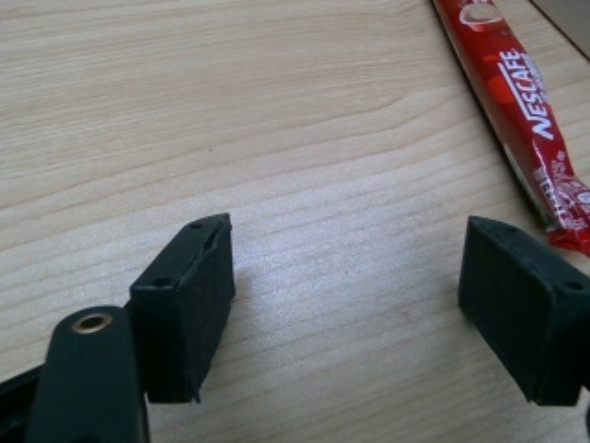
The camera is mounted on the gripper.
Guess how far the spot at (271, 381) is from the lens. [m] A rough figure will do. ~0.10 meters
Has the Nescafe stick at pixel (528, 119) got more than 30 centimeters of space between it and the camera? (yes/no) no
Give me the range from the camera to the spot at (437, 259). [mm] ~112 millimeters
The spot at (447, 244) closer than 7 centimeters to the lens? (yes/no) no
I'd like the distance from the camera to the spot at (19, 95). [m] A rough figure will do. ~0.15 meters
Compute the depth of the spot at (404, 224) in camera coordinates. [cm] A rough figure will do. ~12 centimeters
